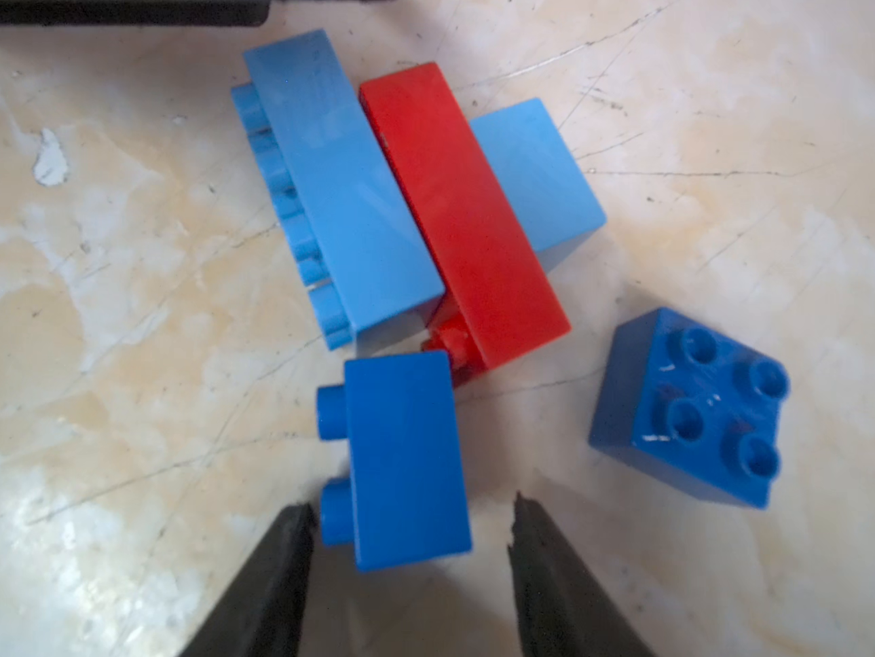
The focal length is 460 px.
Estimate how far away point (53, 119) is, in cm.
12.4
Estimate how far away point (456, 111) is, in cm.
10.1
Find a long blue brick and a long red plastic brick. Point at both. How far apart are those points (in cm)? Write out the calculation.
Long blue brick: pixel (368, 272), depth ≈ 8.8 cm
Long red plastic brick: pixel (499, 314), depth ≈ 8.8 cm
Gap across the image ≈ 2.6 cm
Depth gap = 8.8 - 8.8 = 0.0 cm
Total distance = √(gap across the image² + depth gap²) = √(2.6² + 0.0²) = 2.6 cm
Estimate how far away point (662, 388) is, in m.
0.101
